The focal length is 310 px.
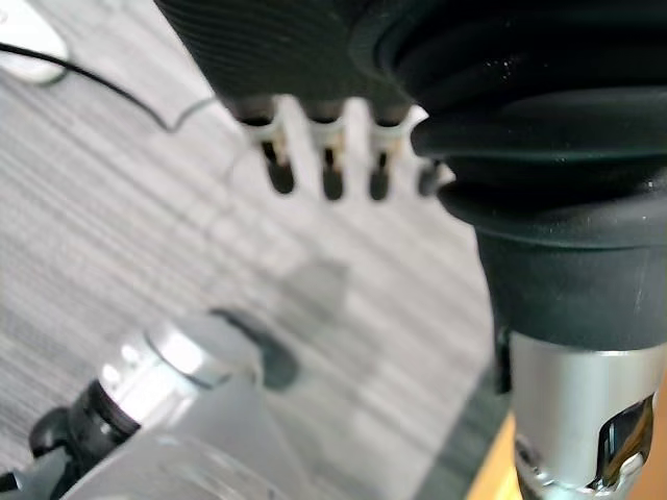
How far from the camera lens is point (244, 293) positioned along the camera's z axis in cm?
54.5

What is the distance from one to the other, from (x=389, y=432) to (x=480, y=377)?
218 mm

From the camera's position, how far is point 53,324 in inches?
18.66

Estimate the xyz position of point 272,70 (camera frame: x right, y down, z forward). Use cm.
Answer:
(-2.0, -5.2, 8.7)

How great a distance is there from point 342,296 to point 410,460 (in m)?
0.33

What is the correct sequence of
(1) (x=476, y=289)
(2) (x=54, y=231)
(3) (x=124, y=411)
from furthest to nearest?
1. (1) (x=476, y=289)
2. (2) (x=54, y=231)
3. (3) (x=124, y=411)

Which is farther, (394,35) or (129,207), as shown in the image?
(129,207)

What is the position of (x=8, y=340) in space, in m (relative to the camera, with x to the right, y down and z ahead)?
(-0.492, 0.120, 0.458)

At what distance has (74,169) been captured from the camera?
50.2 cm

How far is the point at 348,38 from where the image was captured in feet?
0.24

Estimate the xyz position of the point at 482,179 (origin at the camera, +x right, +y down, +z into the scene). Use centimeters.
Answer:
(3.0, -1.7, 6.8)

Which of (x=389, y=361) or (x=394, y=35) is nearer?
(x=394, y=35)

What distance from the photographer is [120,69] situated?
53.6 centimetres

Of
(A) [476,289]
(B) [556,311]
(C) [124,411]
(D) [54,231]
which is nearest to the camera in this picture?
(B) [556,311]

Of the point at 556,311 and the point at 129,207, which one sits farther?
the point at 129,207

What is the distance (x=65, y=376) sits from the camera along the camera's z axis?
1.543 feet

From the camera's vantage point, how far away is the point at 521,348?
7.2 cm

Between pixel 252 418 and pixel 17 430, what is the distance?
484 mm

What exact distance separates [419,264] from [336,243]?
6.93 inches

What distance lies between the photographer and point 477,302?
2.160ft

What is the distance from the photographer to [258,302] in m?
0.55

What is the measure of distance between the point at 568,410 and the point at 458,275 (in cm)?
61.7

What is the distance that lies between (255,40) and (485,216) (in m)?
0.07
